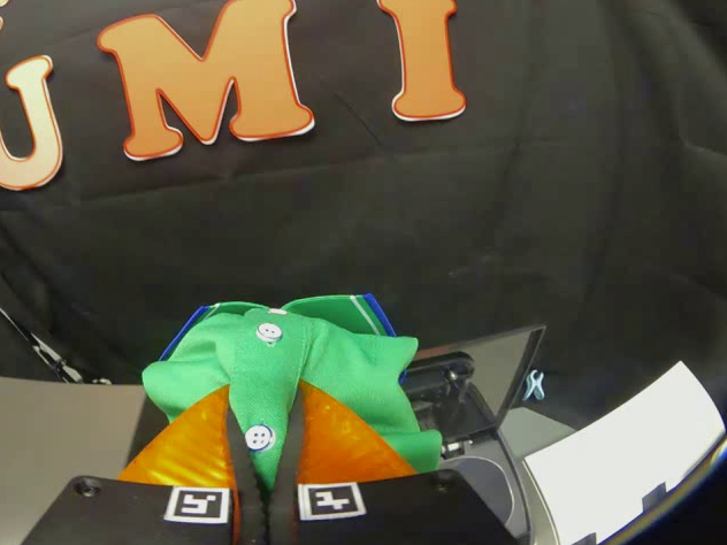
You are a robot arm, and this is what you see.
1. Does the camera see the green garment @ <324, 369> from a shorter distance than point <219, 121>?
Yes.
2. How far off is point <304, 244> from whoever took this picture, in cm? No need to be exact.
84 centimetres.
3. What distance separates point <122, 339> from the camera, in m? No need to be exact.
0.92 metres.
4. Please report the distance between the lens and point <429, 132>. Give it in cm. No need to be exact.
75 centimetres.
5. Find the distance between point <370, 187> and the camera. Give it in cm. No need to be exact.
79 centimetres.
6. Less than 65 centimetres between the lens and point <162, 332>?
No.
